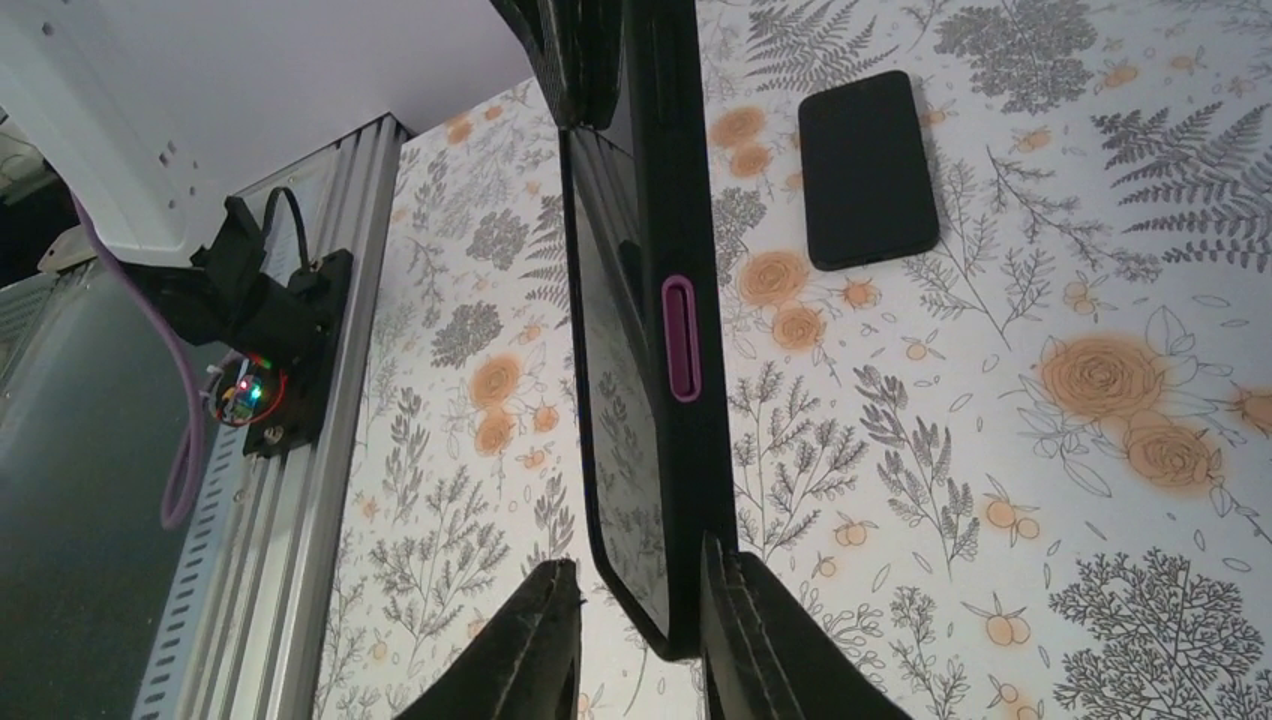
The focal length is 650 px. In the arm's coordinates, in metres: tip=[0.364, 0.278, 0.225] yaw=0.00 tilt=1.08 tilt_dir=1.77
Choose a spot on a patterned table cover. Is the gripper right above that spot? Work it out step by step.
Patterned table cover: at (999, 393)
Spot straight below the gripper: (664, 603)
Error right in the image ≈ 0.095 m
Error up in the image ≈ 0.135 m
Image right, in the arm's axes = (cos(yaw), sin(yaw)) = (cos(0.00), sin(0.00)) = (1.000, 0.000)
Image up, in the arm's axes = (-sin(yaw), cos(yaw)) = (0.000, 1.000)
Move = error right × image right + error up × image up = 0.095 × (1.000, 0.000) + 0.135 × (0.000, 1.000) = (0.095, 0.135) m
Target = tip + move = (0.364, 0.278) + (0.095, 0.135) = (0.459, 0.413) m
Length of the move = √(0.095² + 0.135²) = 0.165 m
Lined up (within 0.02 m)? 0.165 ≥ 0.02, so no
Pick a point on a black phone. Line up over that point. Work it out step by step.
Black phone: at (867, 180)
Spot straight below the gripper: (664, 603)
Error right in the image ≈ 0.063 m
Error up in the image ≈ 0.285 m
Image right, in the arm's axes = (cos(yaw), sin(yaw)) = (cos(0.00), sin(0.00)) = (1.000, 0.000)
Image up, in the arm's axes = (-sin(yaw), cos(yaw)) = (0.000, 1.000)
Move = error right × image right + error up × image up = 0.063 × (1.000, 0.000) + 0.285 × (0.000, 1.000) = (0.063, 0.285) m
Target = tip + move = (0.364, 0.278) + (0.063, 0.285) = (0.427, 0.563) m
Length of the move = √(0.063² + 0.285²) = 0.292 m
Lined up before the move (within 0.02 m)? 0.292 ≥ 0.02, so no
